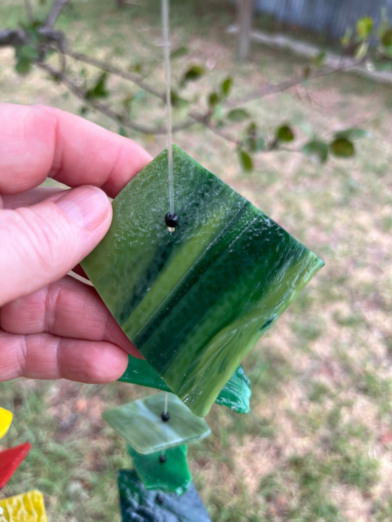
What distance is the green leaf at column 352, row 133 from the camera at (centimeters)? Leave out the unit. 35.5
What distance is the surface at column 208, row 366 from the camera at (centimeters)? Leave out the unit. 26.2
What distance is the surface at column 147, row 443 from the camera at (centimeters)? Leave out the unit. 28.7
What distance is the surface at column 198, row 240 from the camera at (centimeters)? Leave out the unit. 26.3
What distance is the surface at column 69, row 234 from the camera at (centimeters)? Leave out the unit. 26.2
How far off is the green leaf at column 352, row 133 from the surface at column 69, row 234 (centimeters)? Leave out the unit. 18.9
